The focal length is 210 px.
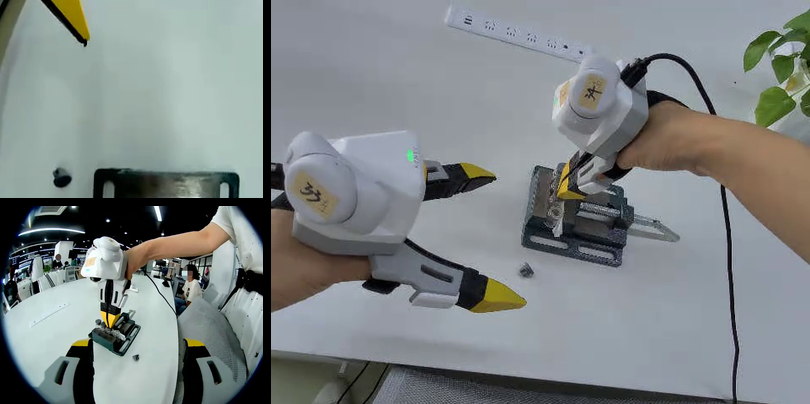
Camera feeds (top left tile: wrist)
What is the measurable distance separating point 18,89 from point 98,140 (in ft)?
0.43

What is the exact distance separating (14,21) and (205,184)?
5.417 ft

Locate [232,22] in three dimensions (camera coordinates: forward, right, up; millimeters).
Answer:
(230, 125, 101)

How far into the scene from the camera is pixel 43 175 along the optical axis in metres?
0.20

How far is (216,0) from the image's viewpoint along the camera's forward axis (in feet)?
0.81

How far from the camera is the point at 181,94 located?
207 mm

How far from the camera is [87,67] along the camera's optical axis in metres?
0.23

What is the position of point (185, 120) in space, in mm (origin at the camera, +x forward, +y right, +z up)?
(198, 53, -20)

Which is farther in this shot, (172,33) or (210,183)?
(172,33)

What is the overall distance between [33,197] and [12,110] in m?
0.11

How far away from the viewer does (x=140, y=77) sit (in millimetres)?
220

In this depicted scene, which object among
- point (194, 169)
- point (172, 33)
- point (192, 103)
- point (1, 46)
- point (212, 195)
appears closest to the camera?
point (212, 195)

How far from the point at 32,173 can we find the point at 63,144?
51 mm

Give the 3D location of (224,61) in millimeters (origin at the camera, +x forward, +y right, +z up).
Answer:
(213, 102, 44)

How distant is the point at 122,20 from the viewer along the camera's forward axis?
25.0 centimetres

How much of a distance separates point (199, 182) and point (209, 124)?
73mm

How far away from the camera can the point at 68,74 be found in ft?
0.77

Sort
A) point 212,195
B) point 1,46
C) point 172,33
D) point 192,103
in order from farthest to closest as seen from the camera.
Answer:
point 1,46 > point 172,33 > point 192,103 > point 212,195

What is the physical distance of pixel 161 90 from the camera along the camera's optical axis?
0.21 meters

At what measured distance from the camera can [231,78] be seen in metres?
0.21

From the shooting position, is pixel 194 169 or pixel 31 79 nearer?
pixel 194 169

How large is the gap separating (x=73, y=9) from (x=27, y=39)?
0.21m

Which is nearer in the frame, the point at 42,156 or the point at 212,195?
the point at 212,195
